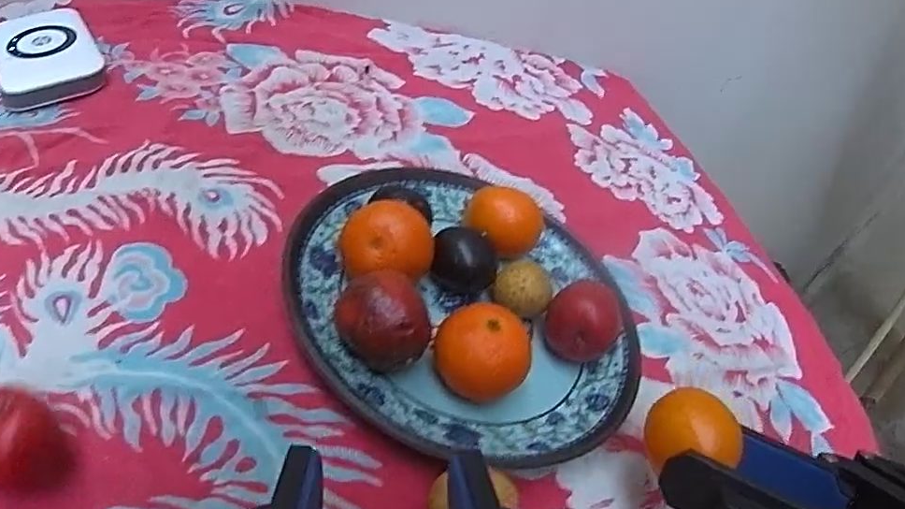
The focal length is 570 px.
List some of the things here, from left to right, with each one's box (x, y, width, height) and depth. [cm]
blue patterned plate: [283, 168, 357, 301]; 20.4 cm
red fruit: [334, 269, 97, 102]; 17.8 cm
dark purple fruit: [430, 226, 68, 70]; 21.7 cm
round brown fruit: [492, 260, 62, 59]; 21.5 cm
red fruit: [543, 280, 80, 83]; 20.4 cm

